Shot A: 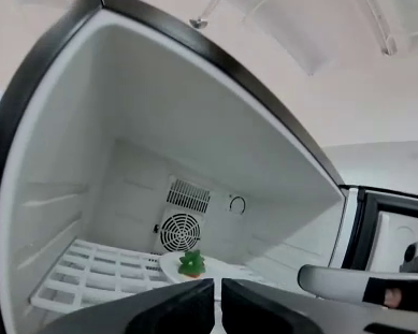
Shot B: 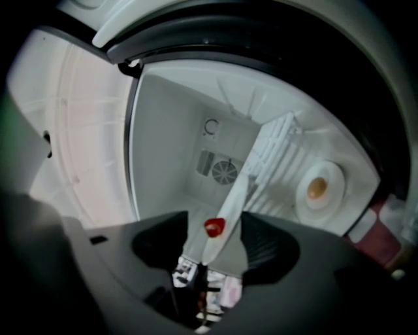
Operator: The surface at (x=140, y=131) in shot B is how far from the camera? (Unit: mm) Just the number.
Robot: 146
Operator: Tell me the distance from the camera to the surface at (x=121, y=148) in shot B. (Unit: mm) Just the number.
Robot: 123
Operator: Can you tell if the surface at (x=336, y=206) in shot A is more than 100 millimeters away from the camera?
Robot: Yep
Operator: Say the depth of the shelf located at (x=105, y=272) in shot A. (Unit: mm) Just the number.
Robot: 143
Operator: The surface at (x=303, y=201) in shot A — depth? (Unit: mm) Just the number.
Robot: 280
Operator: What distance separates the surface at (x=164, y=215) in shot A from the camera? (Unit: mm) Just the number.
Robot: 279
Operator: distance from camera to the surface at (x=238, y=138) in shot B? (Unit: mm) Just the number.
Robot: 283
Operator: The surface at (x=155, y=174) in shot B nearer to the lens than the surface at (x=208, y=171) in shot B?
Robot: Yep
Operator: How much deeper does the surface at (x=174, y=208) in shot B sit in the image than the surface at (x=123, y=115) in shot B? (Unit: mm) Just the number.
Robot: 232
